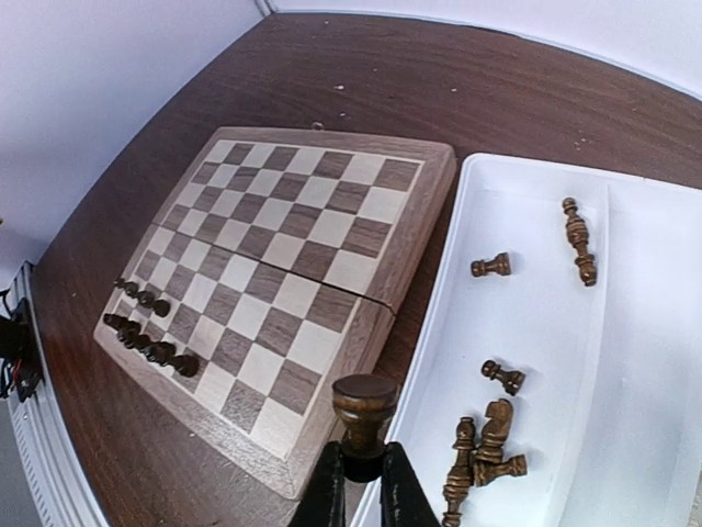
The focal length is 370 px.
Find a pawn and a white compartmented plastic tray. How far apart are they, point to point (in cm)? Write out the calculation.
Pawn: at (480, 268), depth: about 24.5 cm
White compartmented plastic tray: at (608, 430), depth: about 17.6 cm
Offset in the image plane: about 12.1 cm
Depth offset = 24.5 - 17.6 = 6.9 cm
Total distance = sqrt(offset in the image plane^2 + depth offset^2) = sqrt(12.1^2 + 6.9^2) = 13.9 cm
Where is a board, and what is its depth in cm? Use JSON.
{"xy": [281, 249], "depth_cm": 29.1}
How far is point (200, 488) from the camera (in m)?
0.24
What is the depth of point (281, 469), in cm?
21.0
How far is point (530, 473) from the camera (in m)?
0.18
